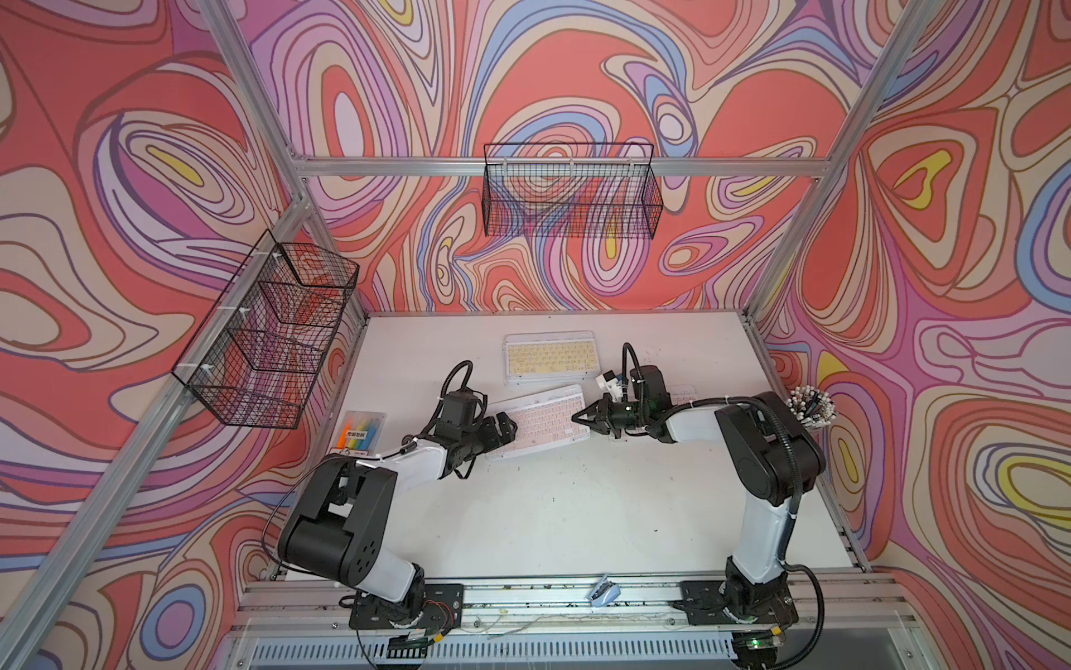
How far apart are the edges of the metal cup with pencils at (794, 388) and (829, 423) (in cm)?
8.7
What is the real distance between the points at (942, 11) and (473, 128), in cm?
83.6
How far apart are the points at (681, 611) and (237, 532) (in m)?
0.828
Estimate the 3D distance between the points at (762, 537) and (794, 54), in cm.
86.3
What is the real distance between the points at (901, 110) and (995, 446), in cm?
60.3
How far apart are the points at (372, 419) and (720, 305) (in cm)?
105.1
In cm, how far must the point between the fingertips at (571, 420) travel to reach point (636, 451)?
17.1
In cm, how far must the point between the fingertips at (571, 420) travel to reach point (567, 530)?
23.3
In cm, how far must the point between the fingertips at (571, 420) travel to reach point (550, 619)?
38.7
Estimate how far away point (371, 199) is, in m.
0.979
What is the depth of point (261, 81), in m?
0.781
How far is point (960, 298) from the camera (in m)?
0.645
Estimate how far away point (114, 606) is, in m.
0.535
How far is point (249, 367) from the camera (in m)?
0.748
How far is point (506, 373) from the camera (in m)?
1.068
